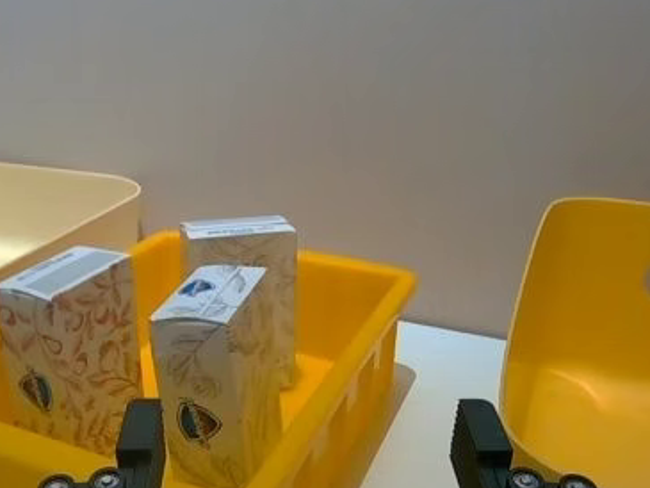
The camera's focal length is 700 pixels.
* **real distance the spot at pixel <556, 337> to the spot at pixel <132, 100>:** 36.1 centimetres
* **the spot at pixel <25, 289> depth (from camera):** 29.7 centimetres
* **larger camera distance the spot at pixel <556, 337> or the spot at pixel <406, 316>:** the spot at pixel <406, 316>
* **the spot at pixel <342, 4> z-depth:** 47.8 centimetres
* **camera-to-spot at pixel <365, 252> distance:** 53.1 centimetres
